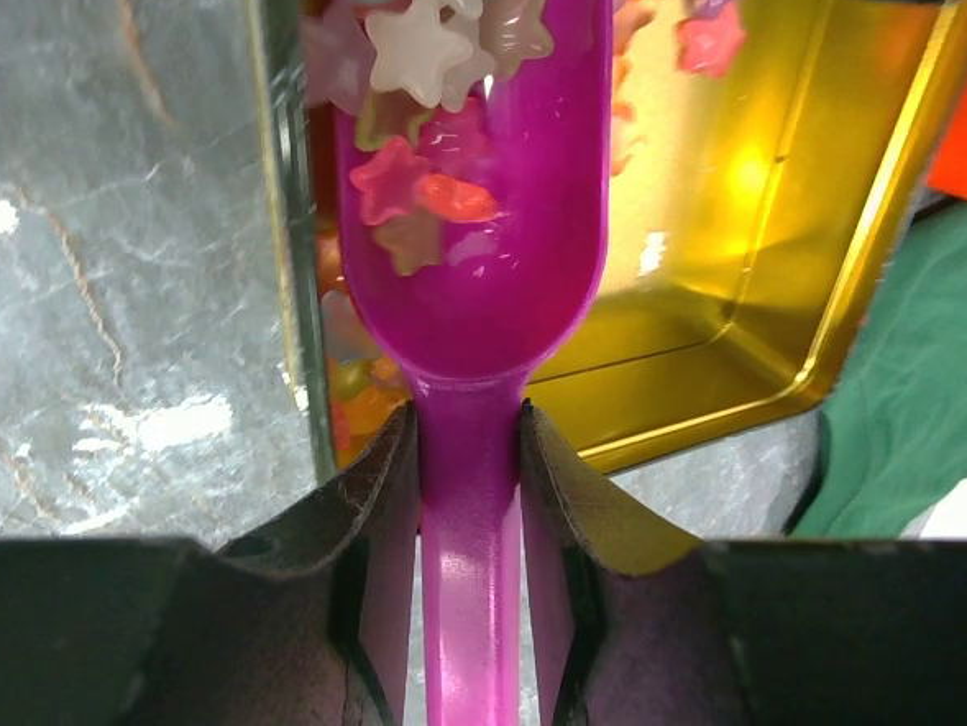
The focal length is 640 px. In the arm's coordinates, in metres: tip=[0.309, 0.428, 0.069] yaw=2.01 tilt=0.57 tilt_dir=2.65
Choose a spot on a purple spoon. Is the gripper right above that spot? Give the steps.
Purple spoon: pixel (468, 324)
Where the gripper would land: (386, 321)
Offset right in the image: about -0.004 m
Offset up in the image: about 0.032 m
Image right, in the arm's axes = (cos(yaw), sin(yaw)) = (cos(2.01), sin(2.01)) = (-0.425, 0.905)
Image up, in the arm's axes = (-sin(yaw), cos(yaw)) = (-0.905, -0.425)
Move = offset right * image right + offset up * image up = -0.004 * (-0.425, 0.905) + 0.032 * (-0.905, -0.425) = (-0.027, -0.017) m
Goal = tip + move = (0.309, 0.428) + (-0.027, -0.017) = (0.282, 0.411) m
Distance to move = sqrt((-0.027)^2 + (-0.017)^2) = 0.032 m
Lined up (within 0.02 m)? 0.032 >= 0.02, so no
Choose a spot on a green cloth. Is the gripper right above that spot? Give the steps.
Green cloth: pixel (913, 421)
Where the gripper would land: (386, 321)
Offset right in the image: about 0.300 m
Offset up in the image: about -0.134 m
Image right, in the arm's axes = (cos(yaw), sin(yaw)) = (cos(2.01), sin(2.01)) = (-0.425, 0.905)
Image up, in the arm's axes = (-sin(yaw), cos(yaw)) = (-0.905, -0.425)
Move = offset right * image right + offset up * image up = 0.300 * (-0.425, 0.905) + (-0.134) * (-0.905, -0.425) = (-0.006, 0.328) m
Goal = tip + move = (0.309, 0.428) + (-0.006, 0.328) = (0.303, 0.756) m
Distance to move = sqrt((-0.006)^2 + 0.328^2) = 0.328 m
Lined up (within 0.02 m)? 0.328 >= 0.02, so no
